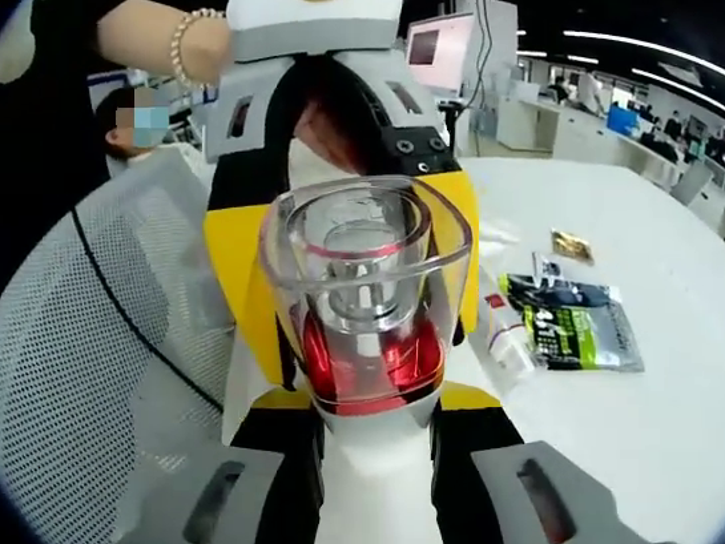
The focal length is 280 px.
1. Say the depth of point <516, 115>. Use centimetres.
273.9
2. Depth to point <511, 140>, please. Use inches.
117.0
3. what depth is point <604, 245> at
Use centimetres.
30.7
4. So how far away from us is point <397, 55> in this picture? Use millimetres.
110
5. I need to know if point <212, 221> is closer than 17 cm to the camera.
Yes
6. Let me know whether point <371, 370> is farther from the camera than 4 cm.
Yes
